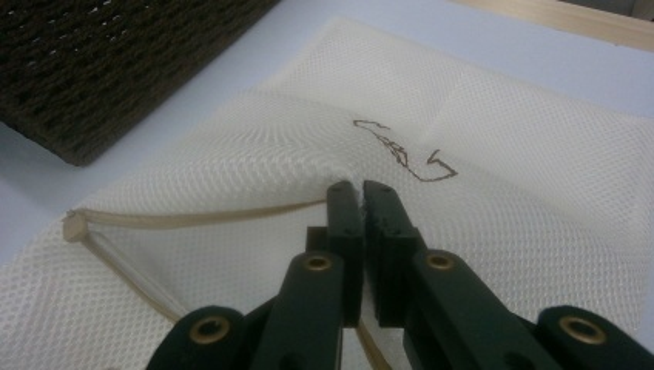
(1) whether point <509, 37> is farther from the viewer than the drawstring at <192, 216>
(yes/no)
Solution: Yes.
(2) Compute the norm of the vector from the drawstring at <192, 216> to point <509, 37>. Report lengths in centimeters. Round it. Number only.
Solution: 33
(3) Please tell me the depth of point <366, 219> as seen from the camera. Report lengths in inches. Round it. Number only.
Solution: 4
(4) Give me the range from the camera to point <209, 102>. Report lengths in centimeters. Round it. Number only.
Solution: 29
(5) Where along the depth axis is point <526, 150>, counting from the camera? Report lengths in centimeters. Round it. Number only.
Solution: 25
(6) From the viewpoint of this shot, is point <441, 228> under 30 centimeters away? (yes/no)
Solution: Yes.
